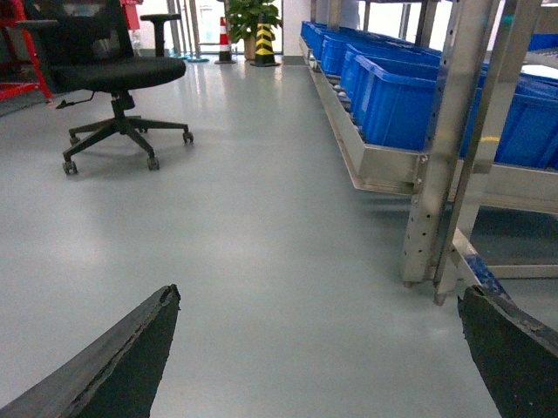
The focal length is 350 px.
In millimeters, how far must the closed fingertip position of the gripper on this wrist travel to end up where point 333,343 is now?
733

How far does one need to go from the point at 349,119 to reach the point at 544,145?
0.471m

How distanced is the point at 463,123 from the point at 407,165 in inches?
5.78

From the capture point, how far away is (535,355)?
2.79 inches

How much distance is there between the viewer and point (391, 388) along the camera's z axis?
68.3cm

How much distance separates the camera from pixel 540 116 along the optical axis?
78.3 cm

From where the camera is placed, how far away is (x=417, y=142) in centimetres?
81.3

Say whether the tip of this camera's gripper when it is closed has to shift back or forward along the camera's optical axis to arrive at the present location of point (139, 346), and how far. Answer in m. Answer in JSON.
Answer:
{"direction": "back", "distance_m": 0.020}

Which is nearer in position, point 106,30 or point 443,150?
point 443,150

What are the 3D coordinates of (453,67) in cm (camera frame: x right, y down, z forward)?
(31.2, -27.5, 63.9)

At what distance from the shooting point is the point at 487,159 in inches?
26.44

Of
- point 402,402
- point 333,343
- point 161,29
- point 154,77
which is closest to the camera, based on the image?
point 402,402

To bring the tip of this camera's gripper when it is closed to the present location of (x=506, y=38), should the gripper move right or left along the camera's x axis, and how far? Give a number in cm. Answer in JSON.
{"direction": "right", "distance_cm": 35.5}

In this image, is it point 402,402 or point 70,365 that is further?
point 402,402

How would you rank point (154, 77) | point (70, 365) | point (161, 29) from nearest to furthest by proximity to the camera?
point (70, 365)
point (154, 77)
point (161, 29)

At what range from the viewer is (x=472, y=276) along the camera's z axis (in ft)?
2.232

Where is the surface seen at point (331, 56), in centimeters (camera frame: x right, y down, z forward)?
(21.5, -73.3, 158.7)

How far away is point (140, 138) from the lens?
165.5 centimetres

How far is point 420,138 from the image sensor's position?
806 mm

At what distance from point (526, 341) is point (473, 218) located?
29.77 inches

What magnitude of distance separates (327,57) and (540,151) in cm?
106.2

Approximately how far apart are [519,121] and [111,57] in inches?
70.85

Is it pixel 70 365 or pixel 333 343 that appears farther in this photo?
pixel 333 343

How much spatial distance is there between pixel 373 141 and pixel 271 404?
61.2 centimetres

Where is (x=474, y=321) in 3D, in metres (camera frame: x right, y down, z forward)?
(0.050, 0.028, 0.091)

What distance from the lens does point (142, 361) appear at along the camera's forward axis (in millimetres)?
83

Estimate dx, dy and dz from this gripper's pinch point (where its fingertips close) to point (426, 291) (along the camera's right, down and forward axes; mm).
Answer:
(368, 177, 822)
